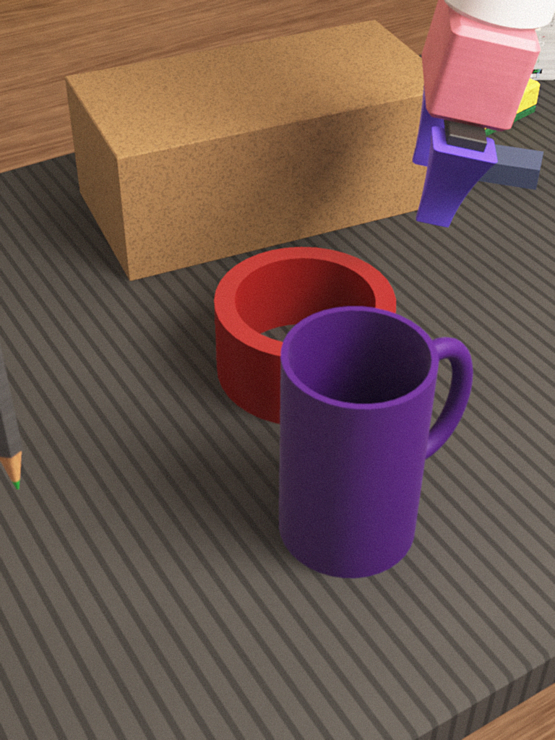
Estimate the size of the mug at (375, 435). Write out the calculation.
True span ≈ 12.4 cm
Edges: (374, 573), (377, 308)
Span in the image = √((377 - 374)² + (573 - 308)²) = 265 px
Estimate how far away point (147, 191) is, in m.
0.63
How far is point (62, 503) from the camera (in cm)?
53.1
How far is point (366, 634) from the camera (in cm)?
47.5
